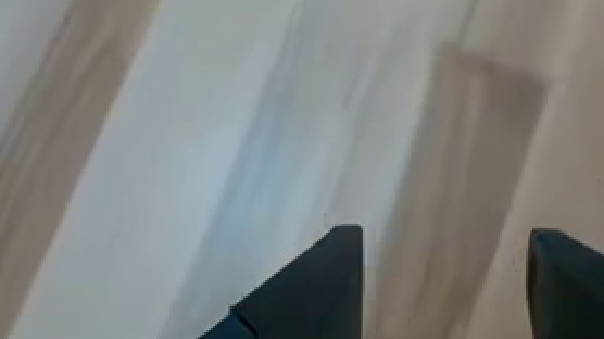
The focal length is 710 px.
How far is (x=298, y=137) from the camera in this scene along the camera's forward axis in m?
0.23

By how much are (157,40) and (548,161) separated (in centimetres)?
13.6

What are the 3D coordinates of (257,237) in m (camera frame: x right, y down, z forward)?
(-0.013, 0.022, 0.228)

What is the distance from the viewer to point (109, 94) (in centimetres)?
23.8

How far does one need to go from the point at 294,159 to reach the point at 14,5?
0.11 metres

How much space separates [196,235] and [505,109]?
0.355 feet

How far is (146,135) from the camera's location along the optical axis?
0.772 feet

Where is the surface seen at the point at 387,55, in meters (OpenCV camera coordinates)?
(0.029, -0.038, 0.234)

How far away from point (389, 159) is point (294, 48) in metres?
0.05

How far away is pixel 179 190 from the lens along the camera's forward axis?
0.761 feet

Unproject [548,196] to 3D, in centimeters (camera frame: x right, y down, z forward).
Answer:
(8.0, 0.9, 22.2)

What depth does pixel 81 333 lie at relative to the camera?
0.23 m

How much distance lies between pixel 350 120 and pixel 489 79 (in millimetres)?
49

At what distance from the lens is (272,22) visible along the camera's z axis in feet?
0.78

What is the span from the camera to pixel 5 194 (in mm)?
236

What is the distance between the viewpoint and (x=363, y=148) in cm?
22.9

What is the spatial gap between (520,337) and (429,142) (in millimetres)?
68

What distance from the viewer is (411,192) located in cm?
22.6
